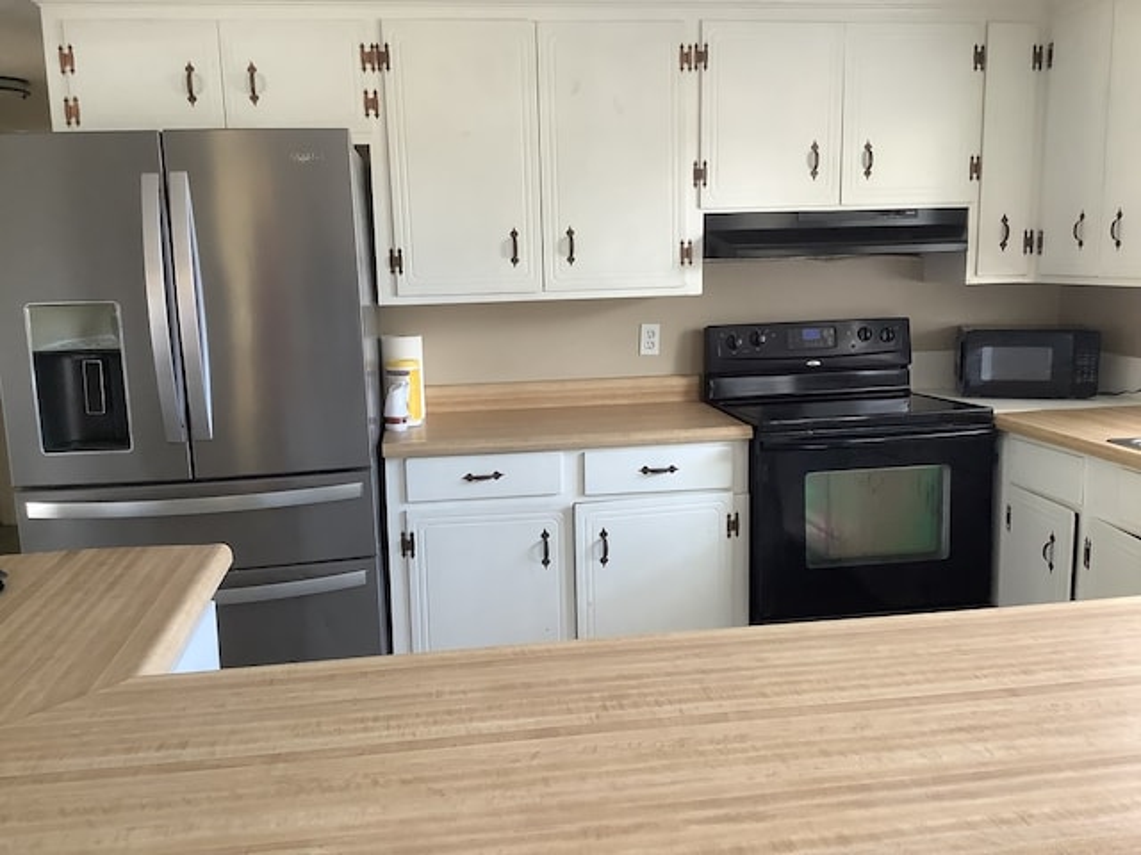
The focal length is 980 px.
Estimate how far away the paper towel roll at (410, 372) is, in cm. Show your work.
Edges: (400, 335), (406, 427)
Actual size ≈ 29.5 cm
Size in the image = √((406 − 400)² + (427 − 335)²) = 92 px
Distance = focal length × actual size / size in the image = 980 × 29.5 / 92 = 314.2 cm
